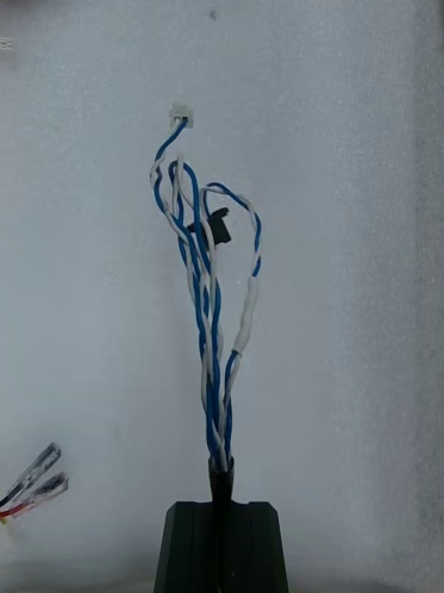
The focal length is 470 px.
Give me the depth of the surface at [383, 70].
156 mm
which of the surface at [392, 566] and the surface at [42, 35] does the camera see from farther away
the surface at [392, 566]
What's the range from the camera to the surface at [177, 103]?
161 mm
